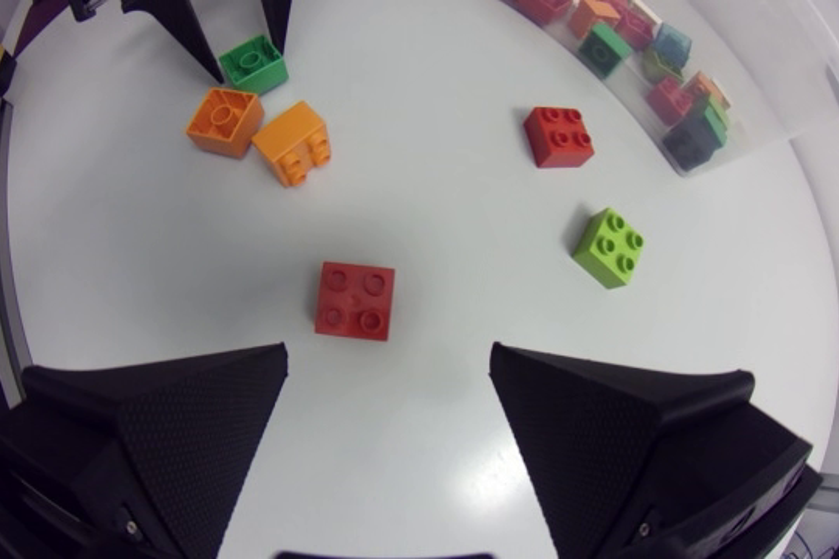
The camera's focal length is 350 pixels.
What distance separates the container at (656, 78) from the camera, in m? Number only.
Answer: 0.162
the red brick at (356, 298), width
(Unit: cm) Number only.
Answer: 3.2
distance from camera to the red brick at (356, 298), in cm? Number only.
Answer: 14.9
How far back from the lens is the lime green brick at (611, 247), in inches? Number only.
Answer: 6.3
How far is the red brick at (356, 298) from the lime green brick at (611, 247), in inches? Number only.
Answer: 5.2
